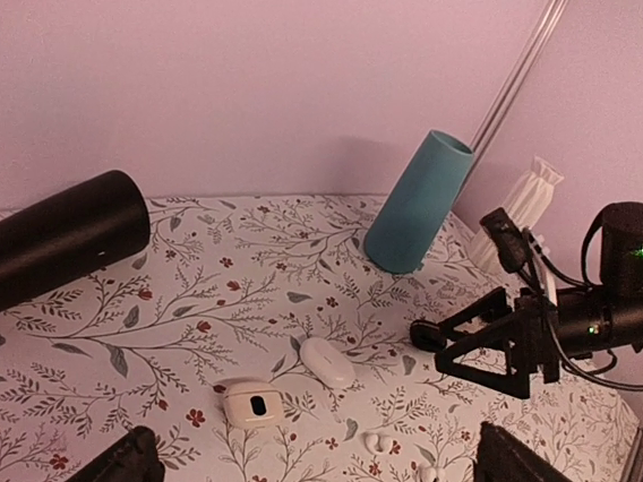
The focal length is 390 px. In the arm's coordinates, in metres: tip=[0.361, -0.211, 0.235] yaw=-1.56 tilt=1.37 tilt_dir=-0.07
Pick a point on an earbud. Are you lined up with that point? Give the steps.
Earbud: pixel (377, 444)
Where the gripper would land if lowered straight down: below the picture
Error right in the picture ≈ 0.151 m
Error up in the picture ≈ 0.122 m
Picture right, in the arm's axes = (cos(yaw), sin(yaw)) = (cos(-1.56), sin(-1.56)) = (0.011, -1.000)
Picture up, in the arm's axes = (-sin(yaw), cos(yaw)) = (1.000, 0.011)
Move = error right · picture right + error up · picture up = 0.151 · (0.011, -1.000) + 0.122 · (1.000, 0.011) = (0.124, -0.150) m
New position = tip + move = (0.361, -0.211) + (0.124, -0.150) = (0.485, -0.361) m
Distance to move = √(0.124² + (-0.150)²) = 0.195 m
Lined up (within 0.02 m)? 0.195 ≥ 0.02, so no
